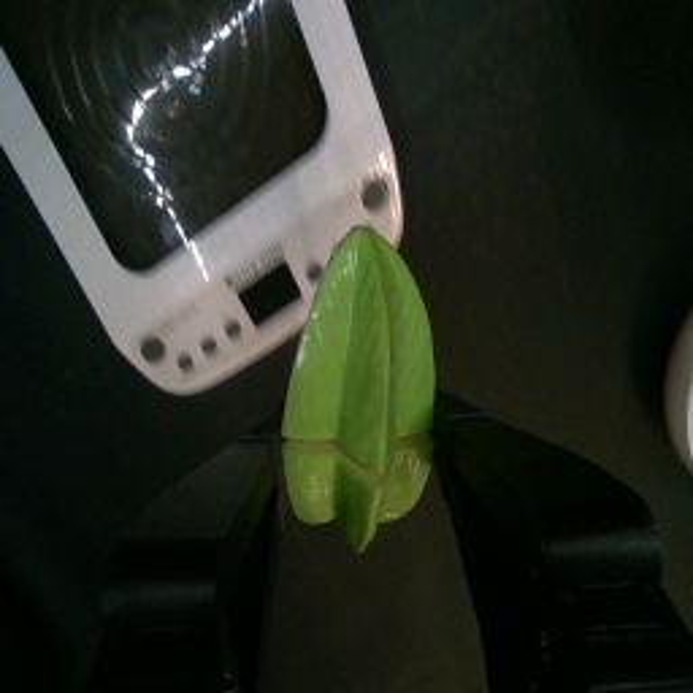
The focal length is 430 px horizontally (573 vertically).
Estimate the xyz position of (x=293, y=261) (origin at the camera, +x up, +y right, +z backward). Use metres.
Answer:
(0.032, -0.026, -0.207)

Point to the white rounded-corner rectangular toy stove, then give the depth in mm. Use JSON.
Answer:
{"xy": [190, 190], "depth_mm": 201}

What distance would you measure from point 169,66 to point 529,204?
18.7 cm

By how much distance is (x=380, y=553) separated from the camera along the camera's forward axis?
0.955 feet

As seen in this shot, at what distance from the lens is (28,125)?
0.186 metres

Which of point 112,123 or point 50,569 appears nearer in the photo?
point 112,123

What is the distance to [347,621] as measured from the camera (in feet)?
1.006

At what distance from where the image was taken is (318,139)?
0.641 ft

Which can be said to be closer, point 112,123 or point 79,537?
point 112,123

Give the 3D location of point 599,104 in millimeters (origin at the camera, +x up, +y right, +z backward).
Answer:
(95, 129, -216)

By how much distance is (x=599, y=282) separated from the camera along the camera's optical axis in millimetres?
242

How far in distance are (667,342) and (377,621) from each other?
235 mm

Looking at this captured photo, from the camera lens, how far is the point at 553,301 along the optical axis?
0.803 feet

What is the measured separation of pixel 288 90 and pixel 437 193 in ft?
0.284

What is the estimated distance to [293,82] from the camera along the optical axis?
19.1 centimetres

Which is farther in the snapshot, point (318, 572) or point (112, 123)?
point (318, 572)

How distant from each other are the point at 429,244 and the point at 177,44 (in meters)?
0.142

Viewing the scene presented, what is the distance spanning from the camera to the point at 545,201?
9.02 inches
